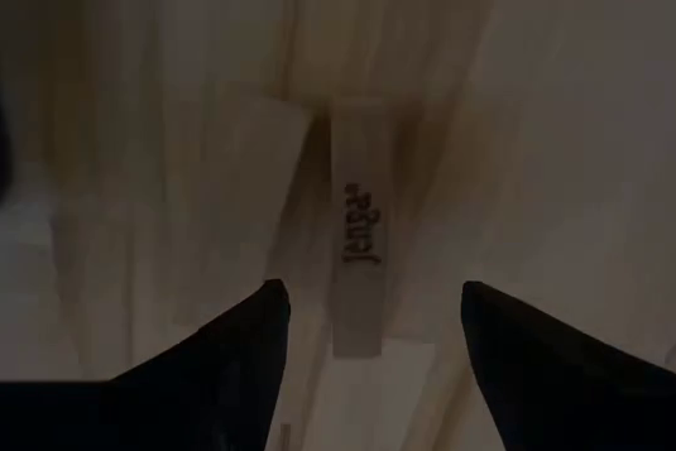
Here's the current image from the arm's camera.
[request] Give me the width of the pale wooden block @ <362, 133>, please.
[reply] It's about 1.4 centimeters across.
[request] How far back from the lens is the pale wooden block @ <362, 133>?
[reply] 10.3 centimeters from the camera.
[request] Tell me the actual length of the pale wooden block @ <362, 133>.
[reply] Roughly 7.7 centimeters at its longest.
